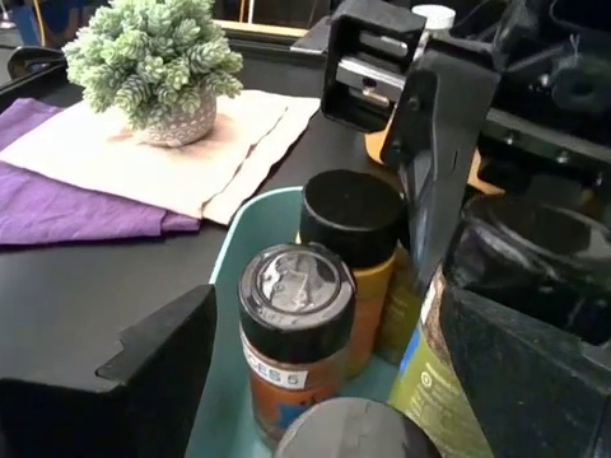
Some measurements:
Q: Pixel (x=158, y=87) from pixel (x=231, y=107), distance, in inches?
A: They're about 5.9 in apart.
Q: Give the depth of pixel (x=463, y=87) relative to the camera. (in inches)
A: Depth: 5.6 in.
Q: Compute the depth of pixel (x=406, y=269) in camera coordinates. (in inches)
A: Its depth is about 7.9 in.
